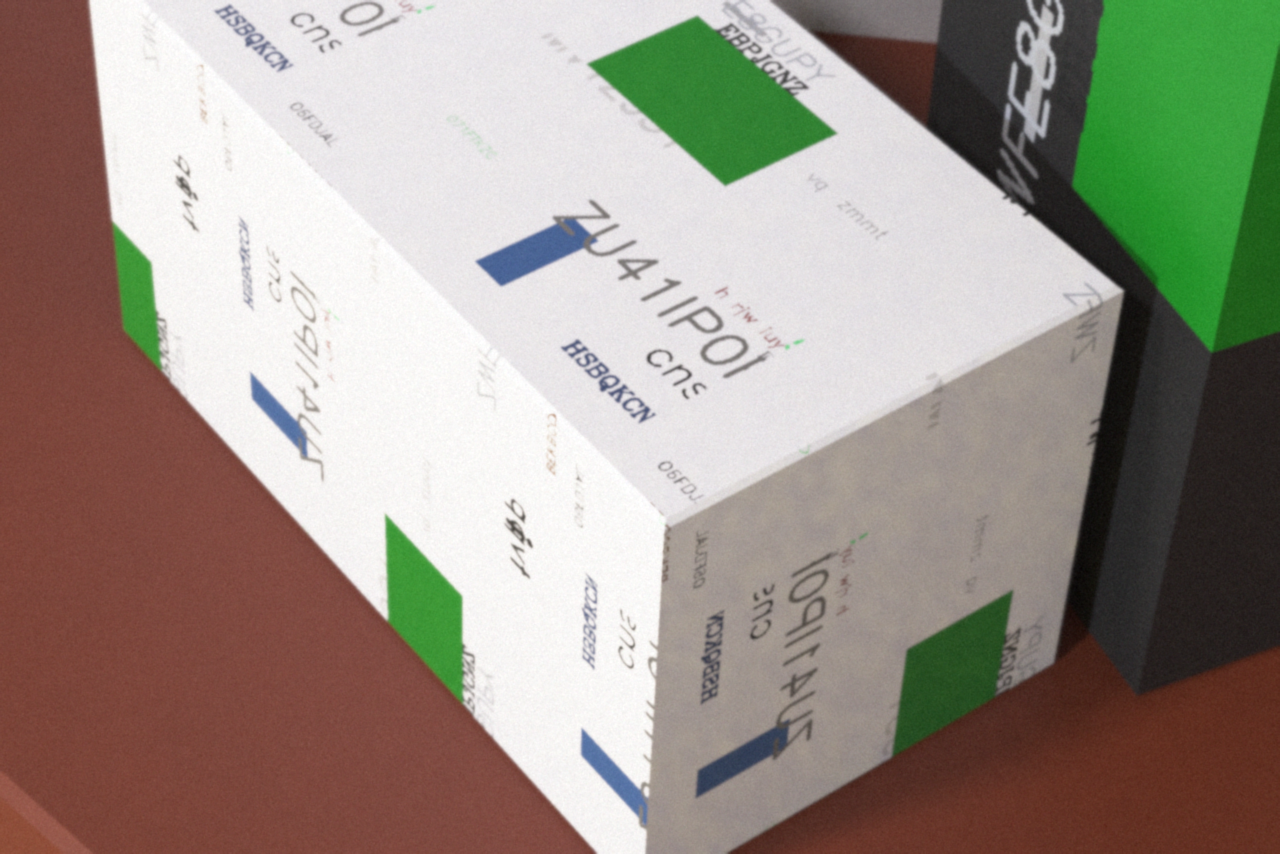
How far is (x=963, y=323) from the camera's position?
418mm

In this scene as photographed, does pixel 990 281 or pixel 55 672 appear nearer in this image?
pixel 990 281

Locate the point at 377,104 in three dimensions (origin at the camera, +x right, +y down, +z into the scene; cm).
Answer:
(-3.6, -4.4, 44.5)

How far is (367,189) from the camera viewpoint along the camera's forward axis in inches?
17.02

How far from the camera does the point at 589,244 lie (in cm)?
42.6

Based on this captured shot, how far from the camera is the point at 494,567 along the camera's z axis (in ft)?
1.44

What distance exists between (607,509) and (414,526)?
5.9 cm

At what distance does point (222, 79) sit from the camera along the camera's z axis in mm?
447

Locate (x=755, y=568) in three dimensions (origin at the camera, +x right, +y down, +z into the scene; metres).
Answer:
(0.014, 0.018, 0.409)

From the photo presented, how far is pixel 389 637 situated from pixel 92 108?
13.1 cm

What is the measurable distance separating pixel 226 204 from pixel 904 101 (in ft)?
0.49

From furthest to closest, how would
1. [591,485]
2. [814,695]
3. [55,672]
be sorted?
1. [55,672]
2. [814,695]
3. [591,485]

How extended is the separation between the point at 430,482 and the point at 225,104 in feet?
0.19

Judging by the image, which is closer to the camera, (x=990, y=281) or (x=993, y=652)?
(x=990, y=281)

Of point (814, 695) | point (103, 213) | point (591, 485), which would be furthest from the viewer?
point (103, 213)

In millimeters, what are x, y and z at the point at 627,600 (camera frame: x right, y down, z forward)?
(-2, 22, 408)

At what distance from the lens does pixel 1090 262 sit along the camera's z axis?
1.469 feet

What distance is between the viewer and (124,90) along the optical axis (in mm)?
476

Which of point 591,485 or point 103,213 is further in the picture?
point 103,213

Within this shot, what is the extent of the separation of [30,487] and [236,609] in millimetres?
41

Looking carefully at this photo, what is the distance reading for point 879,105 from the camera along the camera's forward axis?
0.45 m

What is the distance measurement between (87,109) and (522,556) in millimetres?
168

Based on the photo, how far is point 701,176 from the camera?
43.6 cm
